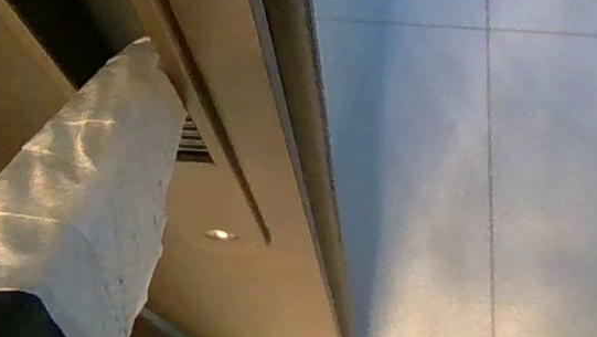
Query: Please verify whether the lens is less than 2 m from the spot at (595,291).
Result: Yep
Query: Depth to the spot at (575,103), please. Roughly is fine.
Result: Estimated at 1.3 m.
Query: What's the distance to the spot at (478,105) from the camera position? Roughly is fine.
Result: Roughly 1.3 m from the viewpoint.
Query: How far is the spot at (462,151) from me, looking through this camera? Roughly is fine.
Result: 1.3 m from the camera.
Query: The spot at (349,150) is how far from the camera? Roughly is fine.
Result: Roughly 1.3 m.
Query: Quick one: depth of the spot at (507,51)? Roughly is fine.
Result: It's roughly 1.3 m from the lens.
Query: Depth reading at the spot at (514,141)? Roughly is fine.
Result: The depth is 1.2 m.
